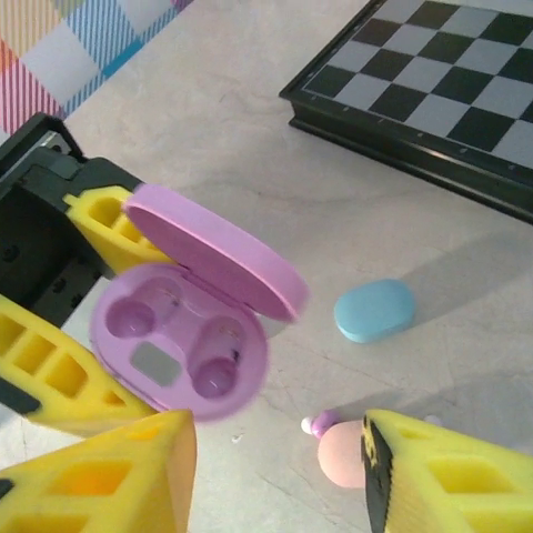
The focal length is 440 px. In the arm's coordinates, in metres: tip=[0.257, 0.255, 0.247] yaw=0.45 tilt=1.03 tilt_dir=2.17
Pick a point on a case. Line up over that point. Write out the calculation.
Case: at (182, 333)
Where the gripper would land: (364, 503)
Gap right in the picture ~ -0.034 m
Gap up in the picture ~ 0.034 m
Picture right, in the arm's axes = (cos(yaw), sin(yaw)) = (cos(0.45), sin(0.45)) = (0.900, 0.435)
Picture up, in the arm's axes = (-sin(yaw), cos(yaw)) = (-0.435, 0.900)
Move = gap right * picture right + gap up * picture up = -0.034 * (0.900, 0.435) + 0.034 * (-0.435, 0.900) = (-0.045, 0.016) m
New position = tip + move = (0.257, 0.255) + (-0.045, 0.016) = (0.212, 0.271) m
Length of the move = sqrt((-0.045)**2 + 0.016**2) = 0.048 m
Lined up to begin with (within 0.02 m)? 0.048 >= 0.02, so no
